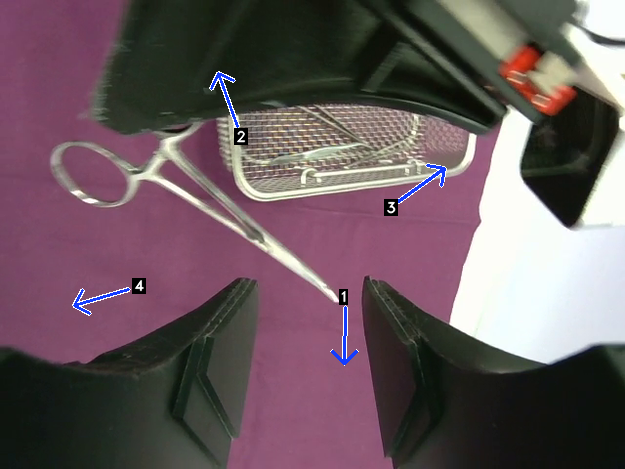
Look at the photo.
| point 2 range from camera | 11 cm |
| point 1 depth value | 48 cm |
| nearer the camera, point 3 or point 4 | point 4 |
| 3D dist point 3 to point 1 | 26 cm |
